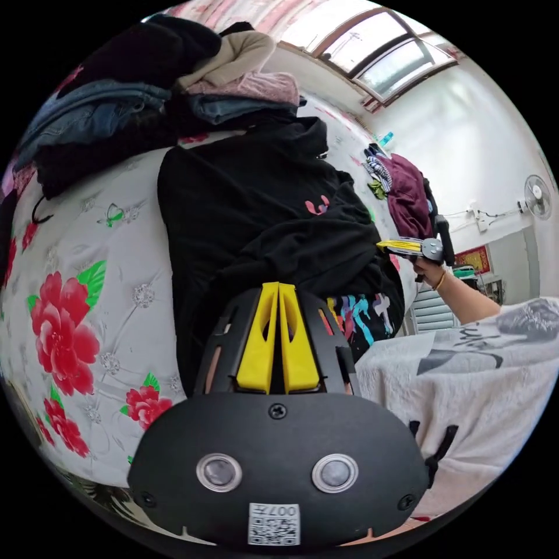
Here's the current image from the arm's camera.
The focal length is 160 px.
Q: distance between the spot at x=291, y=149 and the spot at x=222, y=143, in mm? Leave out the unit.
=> 184
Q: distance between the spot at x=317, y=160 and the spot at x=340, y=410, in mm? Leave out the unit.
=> 596
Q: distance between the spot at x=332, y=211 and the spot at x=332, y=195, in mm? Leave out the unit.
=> 116
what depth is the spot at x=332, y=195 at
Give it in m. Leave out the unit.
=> 0.452
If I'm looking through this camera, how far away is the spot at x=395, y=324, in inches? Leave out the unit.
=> 17.9
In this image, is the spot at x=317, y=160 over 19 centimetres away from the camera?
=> yes
